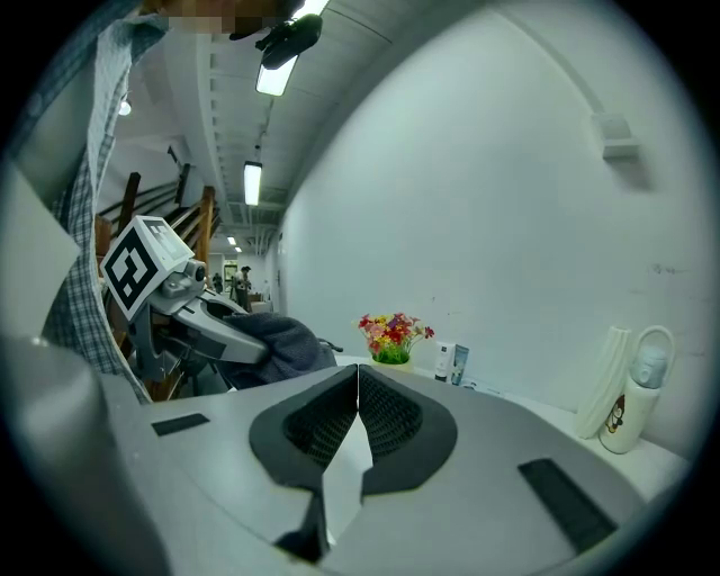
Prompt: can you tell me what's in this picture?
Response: it's a fisheye view from a gripper in a white-walled room, with another gripper holding a dark cloth on the left and some flowers, small packages and a bottle on a white surface.

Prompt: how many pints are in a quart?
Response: there are 2 pints in a quart.

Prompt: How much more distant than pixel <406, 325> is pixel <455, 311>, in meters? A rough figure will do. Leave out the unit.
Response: 0.07

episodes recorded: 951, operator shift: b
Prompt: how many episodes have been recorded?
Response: 951 episodes have been recorded.

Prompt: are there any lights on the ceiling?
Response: yes, there are some lit up on the ceiling.

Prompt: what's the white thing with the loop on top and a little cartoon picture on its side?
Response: that's a drink bottle with a carry loop.

